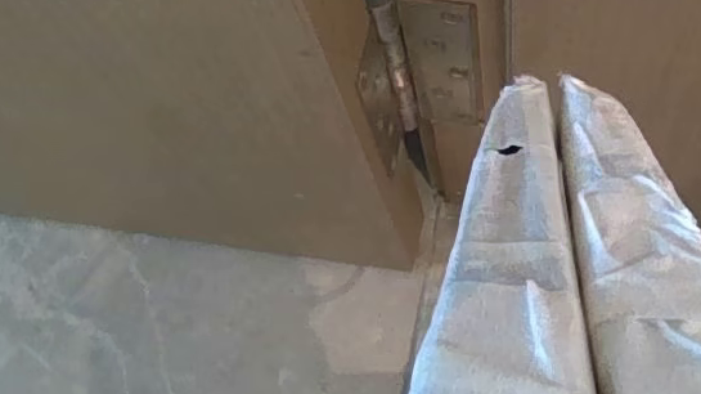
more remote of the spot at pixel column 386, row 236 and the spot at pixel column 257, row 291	The spot at pixel column 257, row 291
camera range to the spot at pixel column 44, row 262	79.4cm
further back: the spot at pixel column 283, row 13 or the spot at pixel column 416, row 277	The spot at pixel column 416, row 277
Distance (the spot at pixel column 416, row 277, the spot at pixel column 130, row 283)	24.9cm
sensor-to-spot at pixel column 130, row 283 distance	77.5cm
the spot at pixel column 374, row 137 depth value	51.0cm
